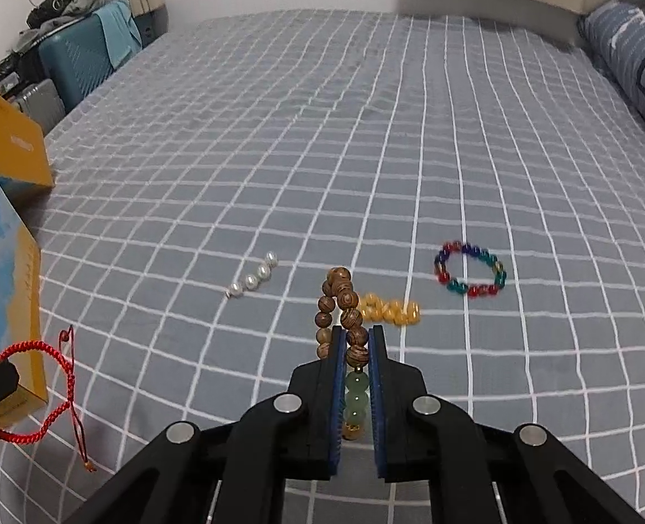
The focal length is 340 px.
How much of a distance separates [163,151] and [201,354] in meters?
0.36

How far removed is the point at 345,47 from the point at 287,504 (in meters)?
0.87

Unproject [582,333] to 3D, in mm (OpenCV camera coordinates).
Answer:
(219, 64, 226)

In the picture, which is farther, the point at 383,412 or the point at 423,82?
the point at 423,82

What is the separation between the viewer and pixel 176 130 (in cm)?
52.6

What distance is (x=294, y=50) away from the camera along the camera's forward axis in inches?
28.54

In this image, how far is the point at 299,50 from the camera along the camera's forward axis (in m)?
0.72

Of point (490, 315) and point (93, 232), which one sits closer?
point (490, 315)

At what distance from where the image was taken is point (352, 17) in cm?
80.9

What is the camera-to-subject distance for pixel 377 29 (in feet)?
2.50

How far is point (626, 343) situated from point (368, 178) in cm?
32.9

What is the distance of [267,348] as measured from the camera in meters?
0.25

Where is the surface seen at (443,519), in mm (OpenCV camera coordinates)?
(18, 43, 42)

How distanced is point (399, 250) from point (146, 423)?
264mm

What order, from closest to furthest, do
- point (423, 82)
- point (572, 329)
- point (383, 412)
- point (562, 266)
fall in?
point (383, 412) → point (572, 329) → point (562, 266) → point (423, 82)

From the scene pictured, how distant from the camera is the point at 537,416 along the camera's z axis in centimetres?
19.1

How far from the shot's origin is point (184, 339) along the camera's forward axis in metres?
0.26
